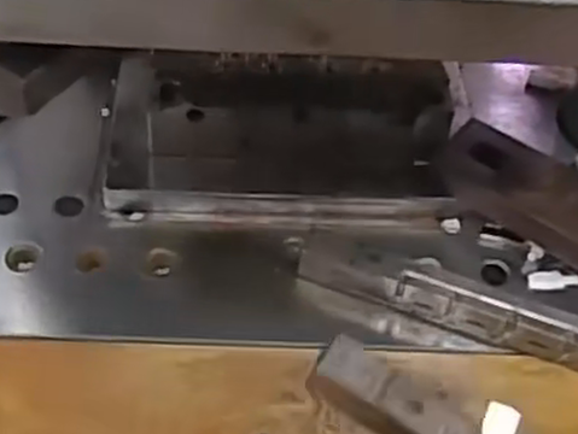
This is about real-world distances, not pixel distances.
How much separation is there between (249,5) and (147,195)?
0.18 meters

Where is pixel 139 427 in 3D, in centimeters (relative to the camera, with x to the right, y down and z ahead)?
(-5.7, 8.0, 33.6)

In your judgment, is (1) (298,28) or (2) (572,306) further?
(2) (572,306)

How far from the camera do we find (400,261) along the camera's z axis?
0.38 m

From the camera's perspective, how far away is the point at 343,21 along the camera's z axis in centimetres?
24.9

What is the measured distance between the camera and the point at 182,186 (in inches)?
15.98

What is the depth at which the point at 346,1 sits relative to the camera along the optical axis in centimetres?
24.5

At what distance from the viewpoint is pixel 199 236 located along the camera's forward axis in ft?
1.30

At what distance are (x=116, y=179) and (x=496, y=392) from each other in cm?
19.0

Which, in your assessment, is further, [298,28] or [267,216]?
[267,216]

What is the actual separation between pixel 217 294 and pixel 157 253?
0.03 meters

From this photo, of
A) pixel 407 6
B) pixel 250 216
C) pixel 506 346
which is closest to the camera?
pixel 407 6

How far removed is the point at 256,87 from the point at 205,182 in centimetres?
5.1

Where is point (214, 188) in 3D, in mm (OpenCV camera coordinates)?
(-35, -13, 407)

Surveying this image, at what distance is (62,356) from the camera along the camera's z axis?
348mm

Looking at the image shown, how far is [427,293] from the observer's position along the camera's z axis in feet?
1.22

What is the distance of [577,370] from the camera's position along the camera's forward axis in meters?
0.37

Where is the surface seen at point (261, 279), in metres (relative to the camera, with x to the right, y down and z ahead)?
(-0.013, 0.027, 0.391)

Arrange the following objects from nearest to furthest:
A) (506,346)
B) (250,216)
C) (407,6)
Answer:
(407,6) → (506,346) → (250,216)

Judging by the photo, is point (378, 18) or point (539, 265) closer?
point (378, 18)

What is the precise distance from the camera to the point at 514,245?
1.343 ft

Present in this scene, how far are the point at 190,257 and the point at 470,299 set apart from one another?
0.12m
